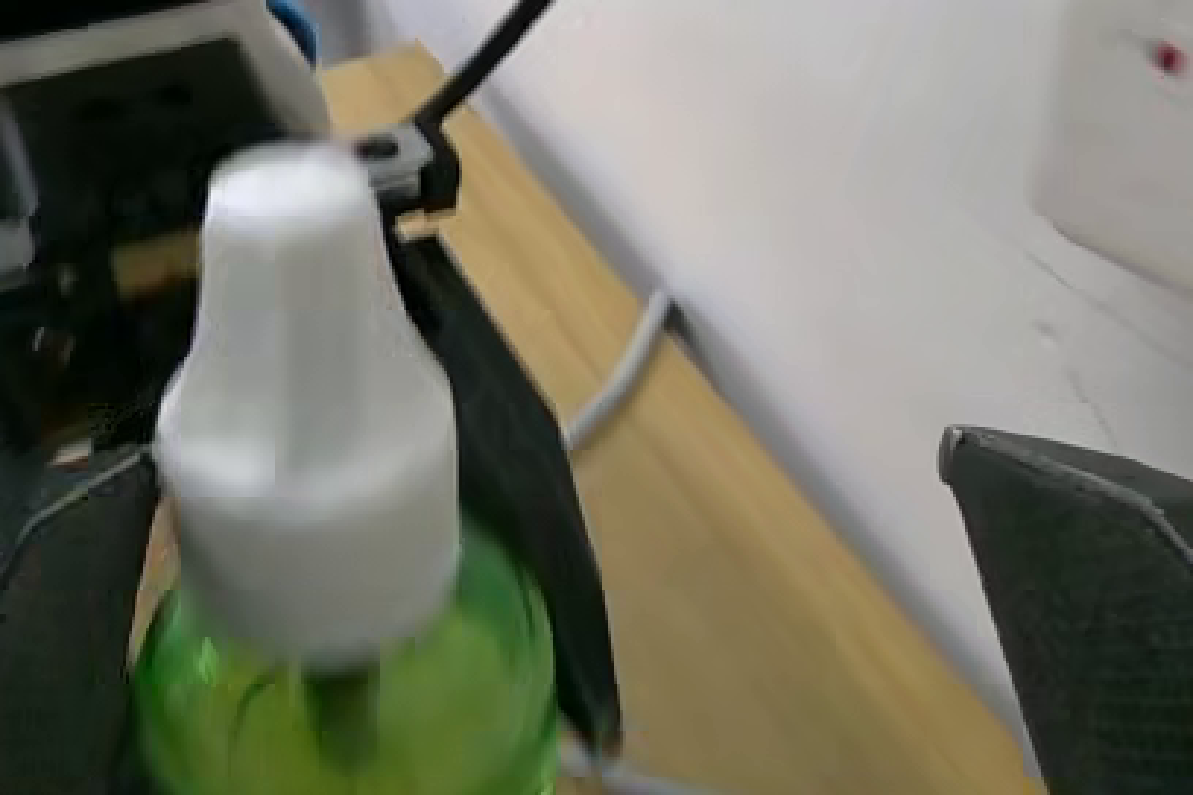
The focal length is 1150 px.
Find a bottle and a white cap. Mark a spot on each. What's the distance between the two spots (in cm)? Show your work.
Bottle: pixel (340, 691), depth ≈ 10.4 cm
White cap: pixel (308, 407), depth ≈ 9.1 cm
Difference across the image ≈ 2.6 cm
Depth difference = 10.4 - 9.1 = 1.3 cm
Straight-line distance = √(difference across the image² + depth difference²) = √(2.6² + 1.3²) = 2.9 cm
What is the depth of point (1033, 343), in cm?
28.6
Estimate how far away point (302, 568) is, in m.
0.095
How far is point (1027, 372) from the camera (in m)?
0.293
